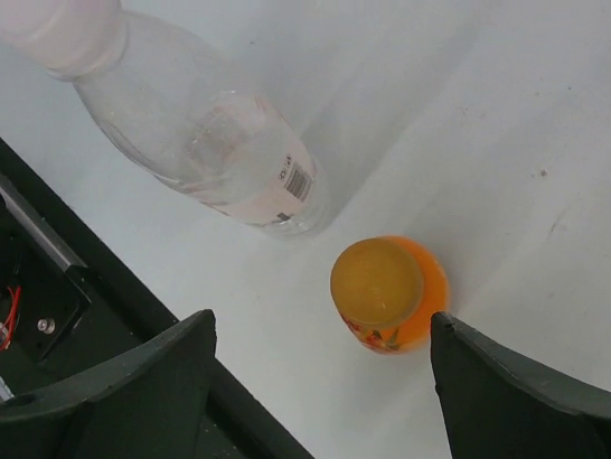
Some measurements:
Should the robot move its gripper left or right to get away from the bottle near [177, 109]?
Right.
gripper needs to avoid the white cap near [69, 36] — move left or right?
Right.
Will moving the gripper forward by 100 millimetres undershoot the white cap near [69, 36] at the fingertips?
No.
